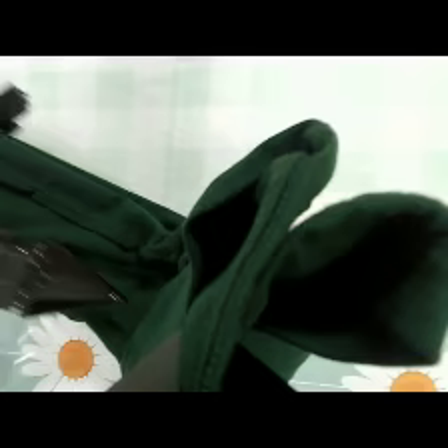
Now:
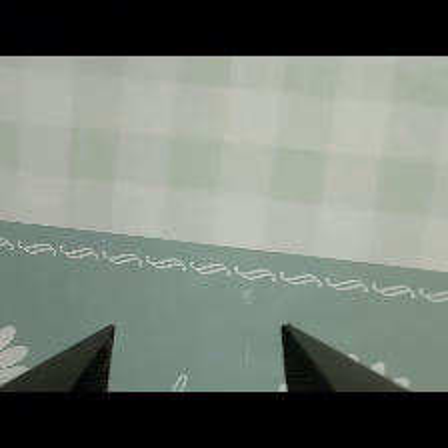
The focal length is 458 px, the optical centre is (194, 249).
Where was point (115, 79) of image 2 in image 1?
[200, 101]
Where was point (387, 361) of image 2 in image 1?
out of view
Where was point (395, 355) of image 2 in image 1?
out of view
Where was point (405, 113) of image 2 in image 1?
out of view
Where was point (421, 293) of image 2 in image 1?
out of view
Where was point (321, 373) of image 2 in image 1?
on the gripper
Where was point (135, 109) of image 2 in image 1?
[217, 123]
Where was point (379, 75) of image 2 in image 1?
out of view
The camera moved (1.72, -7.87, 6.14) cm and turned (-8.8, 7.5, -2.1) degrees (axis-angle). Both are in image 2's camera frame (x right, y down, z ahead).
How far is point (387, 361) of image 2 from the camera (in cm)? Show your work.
Match in image 1: out of view, so can't triangulate
Depth by eye ≈ 36.0 cm
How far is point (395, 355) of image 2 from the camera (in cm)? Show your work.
Match in image 1: out of view, so can't triangulate
Depth by eye ≈ 35.9 cm
